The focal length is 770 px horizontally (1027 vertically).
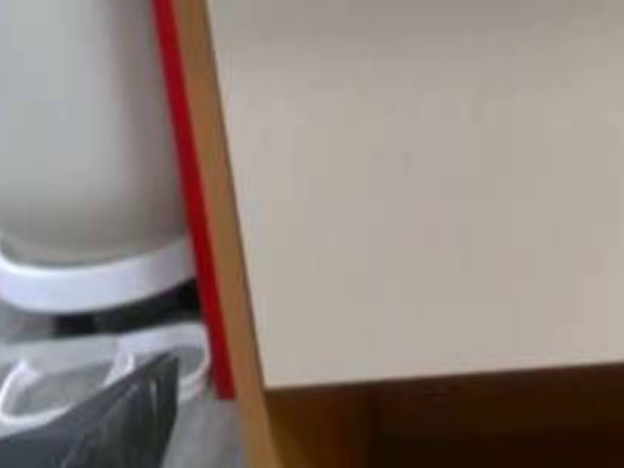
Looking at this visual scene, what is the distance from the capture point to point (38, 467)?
0.310 ft

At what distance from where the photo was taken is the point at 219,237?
314 mm

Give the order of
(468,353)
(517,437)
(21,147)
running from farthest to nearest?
(21,147)
(517,437)
(468,353)

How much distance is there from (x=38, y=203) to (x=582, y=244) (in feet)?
2.757

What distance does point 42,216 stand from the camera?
1.009 meters

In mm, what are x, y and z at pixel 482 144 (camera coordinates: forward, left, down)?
(280, -63, -25)

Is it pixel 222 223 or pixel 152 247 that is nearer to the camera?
pixel 222 223

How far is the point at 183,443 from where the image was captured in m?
0.862

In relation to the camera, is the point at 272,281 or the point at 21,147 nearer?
the point at 272,281

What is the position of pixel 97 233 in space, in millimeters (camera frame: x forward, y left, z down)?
(1017, 266, 3)

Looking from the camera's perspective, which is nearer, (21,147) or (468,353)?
(468,353)

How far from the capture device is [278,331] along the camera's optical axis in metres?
0.320

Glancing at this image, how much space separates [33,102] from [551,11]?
31.52 inches

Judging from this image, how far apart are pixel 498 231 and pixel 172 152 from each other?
0.755m

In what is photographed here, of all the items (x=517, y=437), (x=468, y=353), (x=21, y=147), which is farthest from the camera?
(x=21, y=147)

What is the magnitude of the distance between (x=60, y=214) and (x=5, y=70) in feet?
0.454

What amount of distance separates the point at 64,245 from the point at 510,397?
0.619 meters

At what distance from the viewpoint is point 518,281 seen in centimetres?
29.7

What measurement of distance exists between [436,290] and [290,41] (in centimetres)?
9.0

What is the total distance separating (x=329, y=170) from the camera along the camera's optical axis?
294 millimetres

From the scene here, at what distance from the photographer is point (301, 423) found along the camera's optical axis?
0.402m

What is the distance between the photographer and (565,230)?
0.285m

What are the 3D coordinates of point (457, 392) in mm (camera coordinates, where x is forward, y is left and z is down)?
(655, -128, 104)
